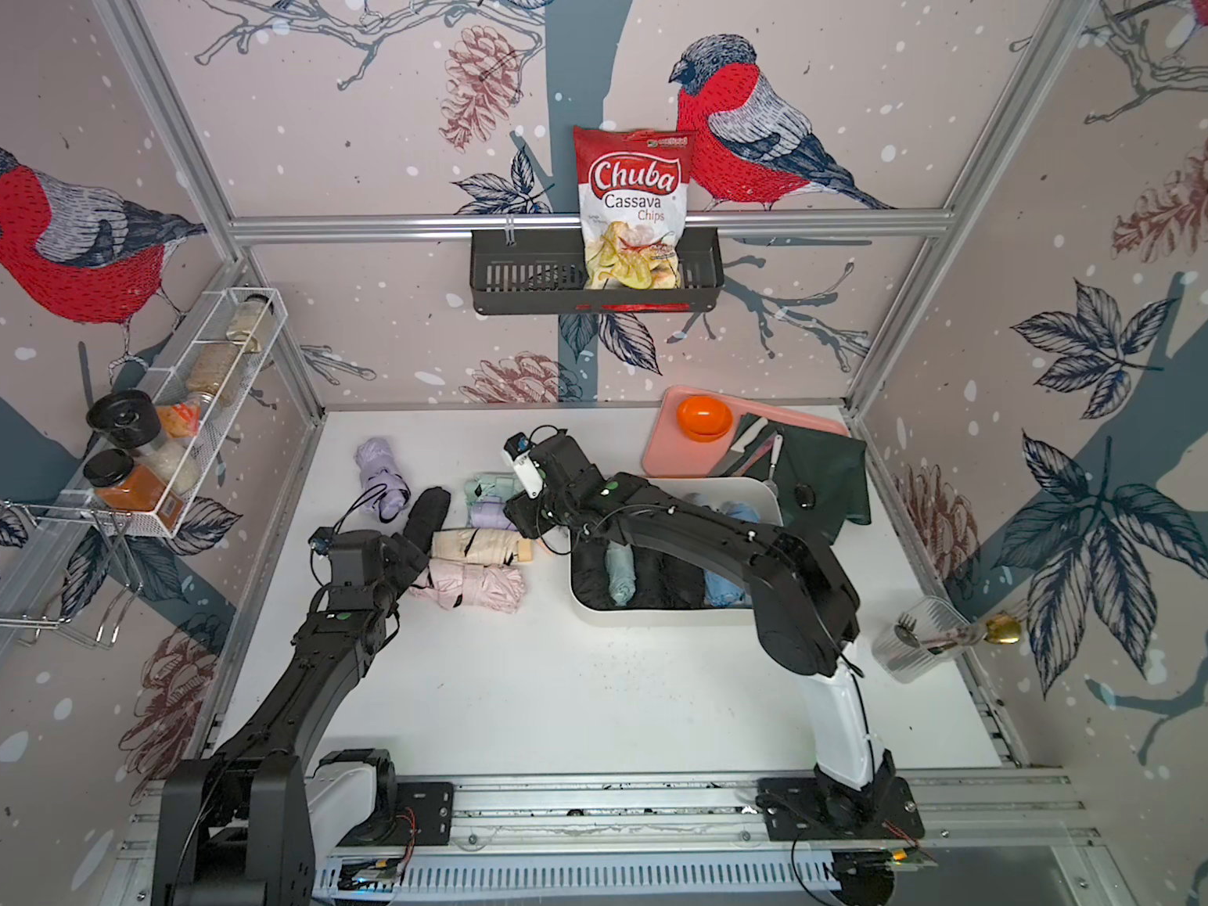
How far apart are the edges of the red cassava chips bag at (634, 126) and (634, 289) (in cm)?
23.4
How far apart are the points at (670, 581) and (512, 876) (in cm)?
44.7
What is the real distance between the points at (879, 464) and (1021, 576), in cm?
37.4
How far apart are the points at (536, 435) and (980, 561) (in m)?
0.76
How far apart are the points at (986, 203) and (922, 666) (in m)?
0.72
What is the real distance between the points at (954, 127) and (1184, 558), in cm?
65.2
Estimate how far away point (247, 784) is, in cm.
43.9
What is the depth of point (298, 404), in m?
1.23
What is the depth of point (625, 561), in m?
0.93
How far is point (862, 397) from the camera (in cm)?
123.3
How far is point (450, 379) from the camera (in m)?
1.23
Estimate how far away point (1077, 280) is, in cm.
73.7
